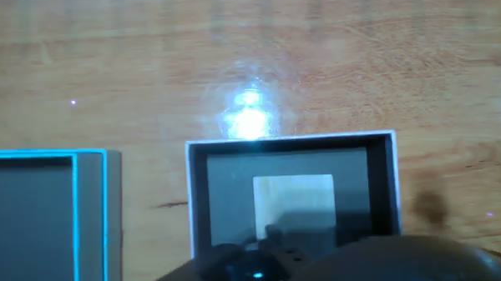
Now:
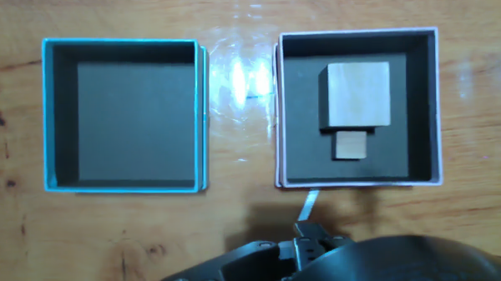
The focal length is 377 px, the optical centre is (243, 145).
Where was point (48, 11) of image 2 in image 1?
out of view
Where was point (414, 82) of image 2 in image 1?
[374, 181]
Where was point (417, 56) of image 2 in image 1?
[374, 152]
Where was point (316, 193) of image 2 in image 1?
out of view
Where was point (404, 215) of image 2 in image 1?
out of view
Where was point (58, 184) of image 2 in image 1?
out of view
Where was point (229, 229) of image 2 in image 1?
out of view
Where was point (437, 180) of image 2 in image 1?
out of view
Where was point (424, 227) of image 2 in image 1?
out of view
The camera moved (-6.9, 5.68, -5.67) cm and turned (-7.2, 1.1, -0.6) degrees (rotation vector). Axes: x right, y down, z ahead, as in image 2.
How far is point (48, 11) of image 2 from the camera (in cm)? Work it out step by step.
In image 1: out of view, so can't triangulate
Depth by eye ≈ 43.2 cm
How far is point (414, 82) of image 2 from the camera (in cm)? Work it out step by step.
In image 1: (374, 181)
Lens distortion: small
Without the rotation = (374, 181) rotated by (7.2, -1.1, 0.6) degrees = (365, 135)
Parallax in y = 135 - 82 = 53 px
Pixels from centre = 135 - 145 = -10 px
Depth = (focal length · move down - pixels from centre · move ahead) / parallax = (377 · 5.68 - (-10) · (-5.67)) / 53 = (2141.36 - 56.7) / 53 = 2084.66 / 53 = 39.3 cm
